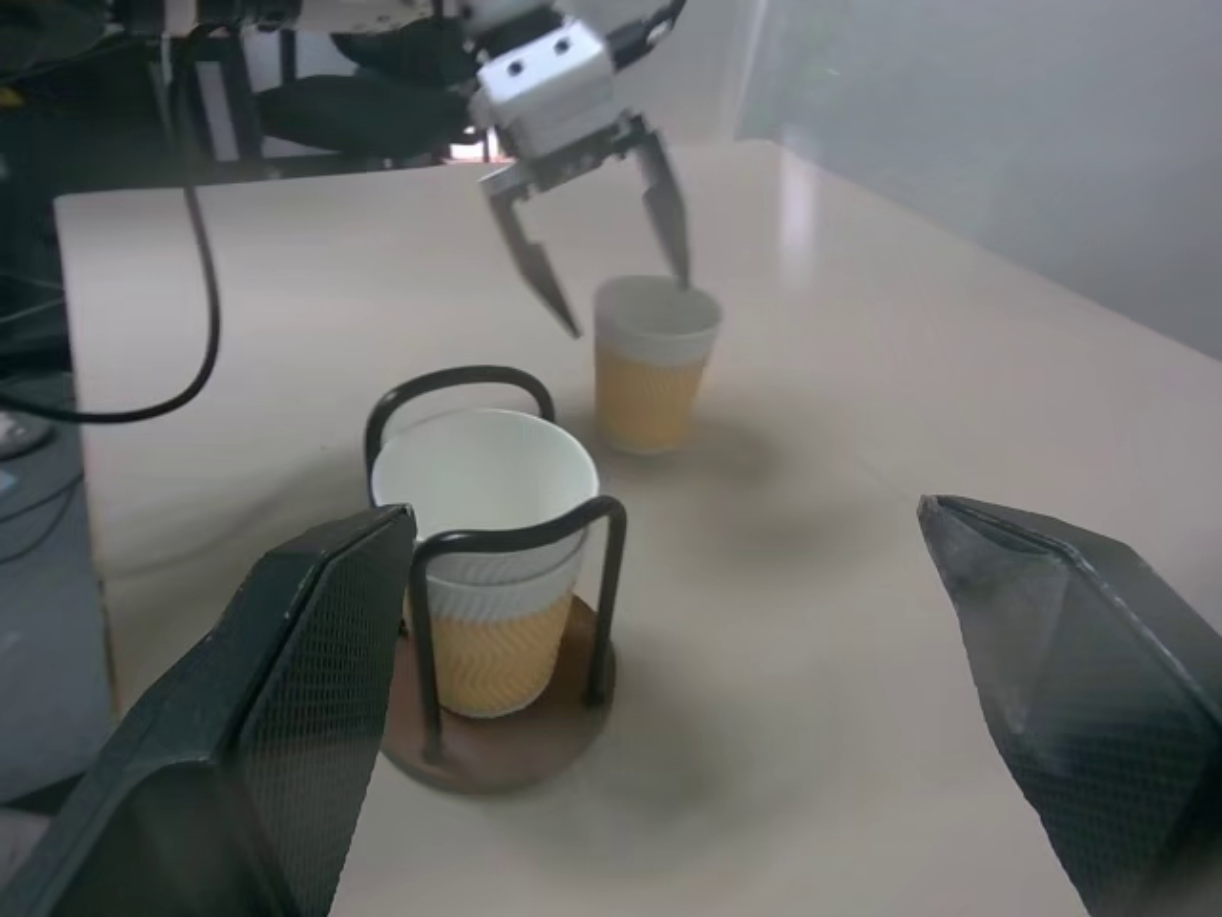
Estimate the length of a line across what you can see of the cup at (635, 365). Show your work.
Physical size ≈ 5.8 cm
Endpoints: (596, 365), (705, 365)
Size in pixels = 705 - 596 = 109 px
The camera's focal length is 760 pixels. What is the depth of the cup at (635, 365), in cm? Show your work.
Depth = focal length · physical size / size in pixels = 760 · 5.8 / 109 = 40.4 cm
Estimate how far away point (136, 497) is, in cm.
37.7
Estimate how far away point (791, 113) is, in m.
0.91
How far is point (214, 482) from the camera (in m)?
0.39
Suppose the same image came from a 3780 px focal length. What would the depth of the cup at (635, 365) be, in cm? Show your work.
Depth = focal length · physical size / size in pixels = 3780 · 5.8 / 109 = 201.1 cm
